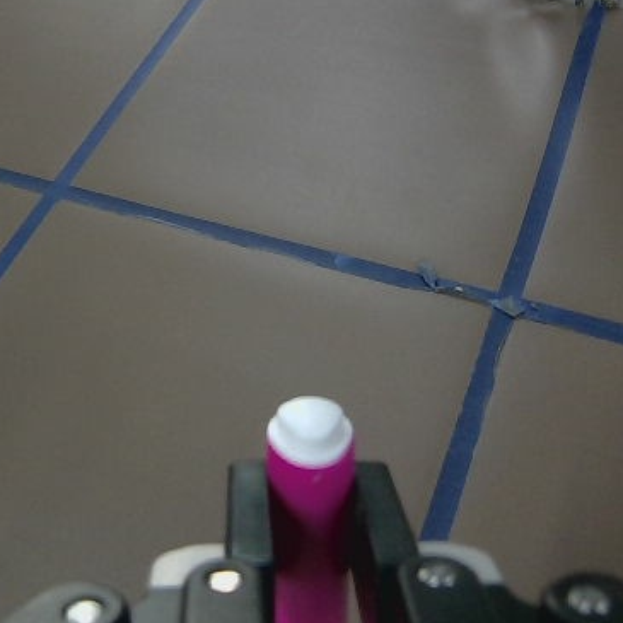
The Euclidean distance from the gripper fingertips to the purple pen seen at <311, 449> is 1.2 in.
